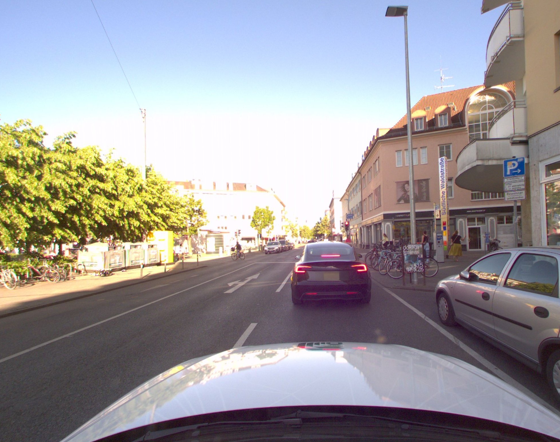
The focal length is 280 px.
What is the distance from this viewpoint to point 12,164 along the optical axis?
1318 cm

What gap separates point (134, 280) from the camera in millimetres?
13245

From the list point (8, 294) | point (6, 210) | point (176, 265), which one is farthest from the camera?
point (176, 265)

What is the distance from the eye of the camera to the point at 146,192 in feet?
65.6

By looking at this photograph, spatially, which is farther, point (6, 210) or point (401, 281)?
point (6, 210)

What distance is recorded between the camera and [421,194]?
24.7 m

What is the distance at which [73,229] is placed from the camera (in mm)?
15752

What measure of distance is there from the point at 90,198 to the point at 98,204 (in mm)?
506

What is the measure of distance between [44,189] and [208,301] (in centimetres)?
1060

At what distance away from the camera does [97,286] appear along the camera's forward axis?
1175 cm

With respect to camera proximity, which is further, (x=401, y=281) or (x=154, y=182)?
(x=154, y=182)

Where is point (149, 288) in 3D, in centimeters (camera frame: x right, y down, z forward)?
(-469, 249, 1075)

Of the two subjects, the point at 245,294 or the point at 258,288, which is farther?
the point at 258,288

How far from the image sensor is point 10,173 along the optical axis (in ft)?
40.4

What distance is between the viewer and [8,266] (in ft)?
38.6

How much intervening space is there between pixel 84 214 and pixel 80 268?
2731 millimetres

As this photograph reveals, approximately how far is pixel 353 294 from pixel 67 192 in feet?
48.3

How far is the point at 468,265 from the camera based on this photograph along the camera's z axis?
380cm

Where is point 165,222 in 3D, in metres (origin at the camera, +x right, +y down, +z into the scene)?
(-8.36, 0.16, 22.23)

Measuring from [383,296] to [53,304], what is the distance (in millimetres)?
9478

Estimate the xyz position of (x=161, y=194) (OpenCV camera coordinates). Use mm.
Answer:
(-8656, -1906, 22288)

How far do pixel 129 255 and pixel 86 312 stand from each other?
10.8m

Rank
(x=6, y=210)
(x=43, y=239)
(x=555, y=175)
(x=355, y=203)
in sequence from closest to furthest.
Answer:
1. (x=555, y=175)
2. (x=6, y=210)
3. (x=43, y=239)
4. (x=355, y=203)
